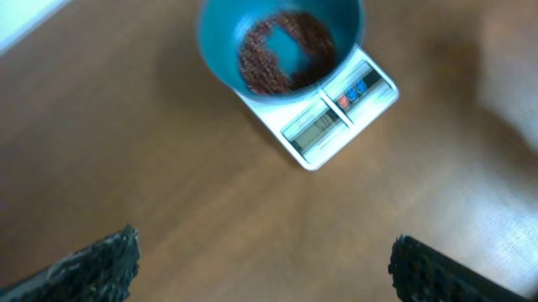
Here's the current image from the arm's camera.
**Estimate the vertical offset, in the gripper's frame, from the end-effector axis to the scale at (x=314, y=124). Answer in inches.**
You'd move 1.8 inches down.

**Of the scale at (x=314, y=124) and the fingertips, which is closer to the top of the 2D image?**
The scale at (x=314, y=124) is closer to the top edge than the fingertips.

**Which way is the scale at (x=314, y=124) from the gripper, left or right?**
Right!

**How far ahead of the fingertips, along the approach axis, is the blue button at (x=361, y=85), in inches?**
About 10.6 inches.

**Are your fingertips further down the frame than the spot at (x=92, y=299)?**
No.

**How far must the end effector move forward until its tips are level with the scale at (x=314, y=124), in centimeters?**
24.5 centimeters.

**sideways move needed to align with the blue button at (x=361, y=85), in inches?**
Maybe 4.5 inches to the right.

